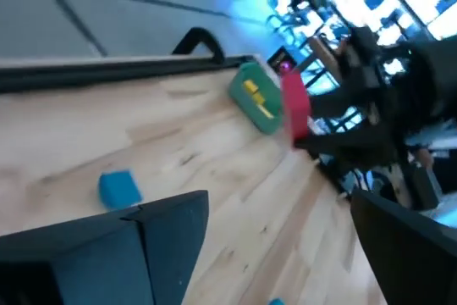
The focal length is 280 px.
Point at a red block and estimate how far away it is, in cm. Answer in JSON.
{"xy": [297, 106], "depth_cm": 18.9}
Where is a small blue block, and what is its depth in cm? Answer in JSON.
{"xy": [120, 195], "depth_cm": 27.5}
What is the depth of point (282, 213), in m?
0.479
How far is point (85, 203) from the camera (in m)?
0.266
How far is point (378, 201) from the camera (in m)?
0.092
